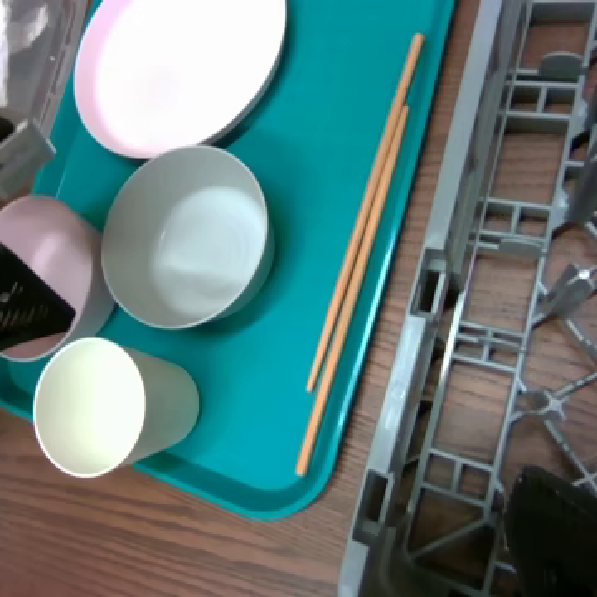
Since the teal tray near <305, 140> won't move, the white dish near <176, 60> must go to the right in the image to meet it.
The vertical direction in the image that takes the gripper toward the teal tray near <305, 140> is up.
